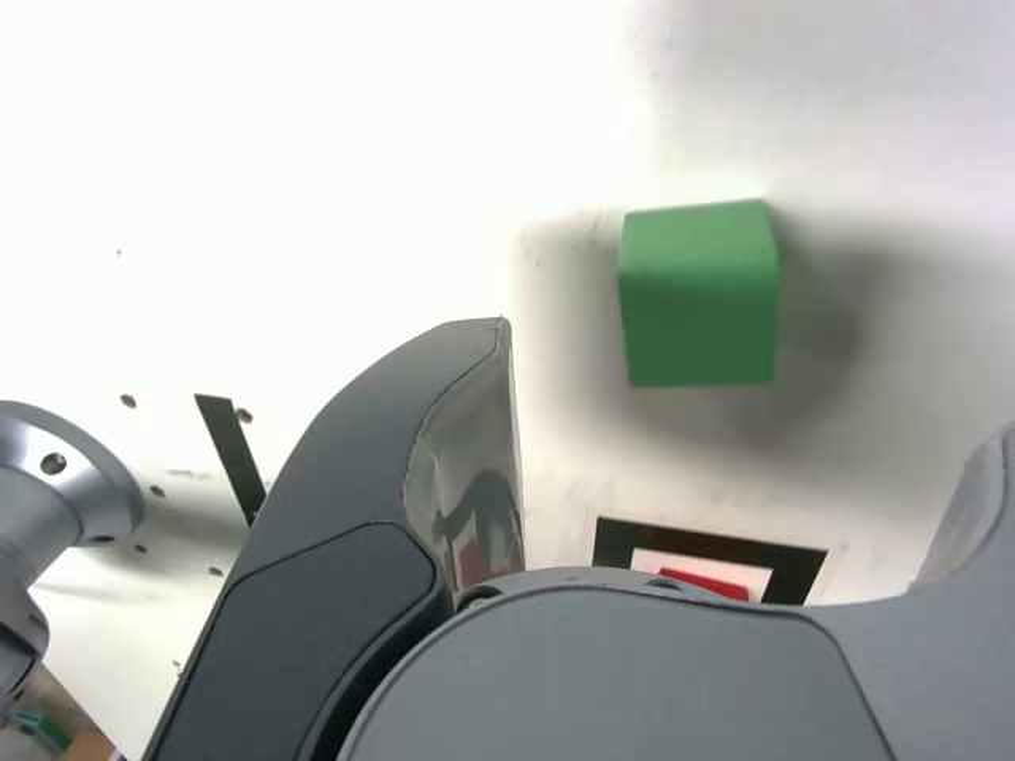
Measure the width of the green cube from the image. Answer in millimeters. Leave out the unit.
40
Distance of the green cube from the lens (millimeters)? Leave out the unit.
162
